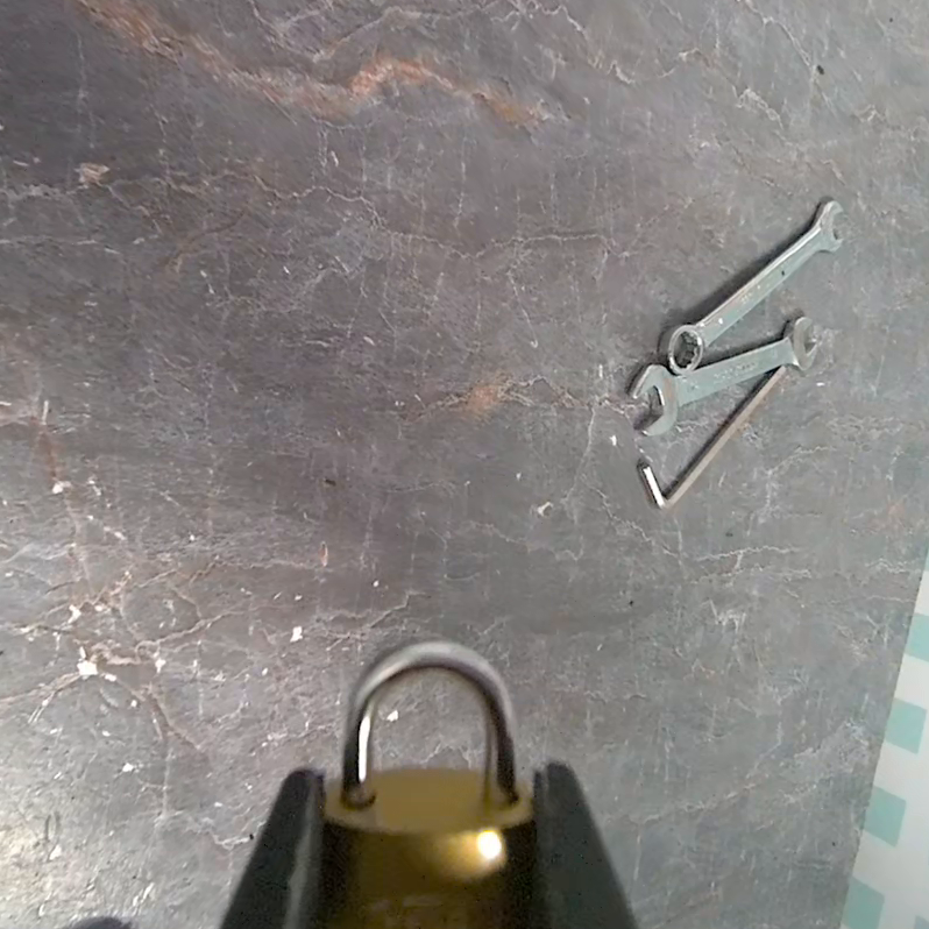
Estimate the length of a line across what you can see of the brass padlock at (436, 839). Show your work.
Physical size: about 2.1 cm
Opposite edges: (325, 839), (532, 839)
Size in pixels = 532 - 325 = 207 px
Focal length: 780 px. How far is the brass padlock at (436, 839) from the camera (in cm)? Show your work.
Depth = focal length * physical size / size in pixels = 780 * 2.1 / 207 = 7.9 cm
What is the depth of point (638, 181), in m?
0.338
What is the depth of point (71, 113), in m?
0.204
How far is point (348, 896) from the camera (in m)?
0.075
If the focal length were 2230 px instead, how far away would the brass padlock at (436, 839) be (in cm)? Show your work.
Depth = focal length * physical size / size in pixels = 2230 * 2.1 / 207 = 22.6 cm
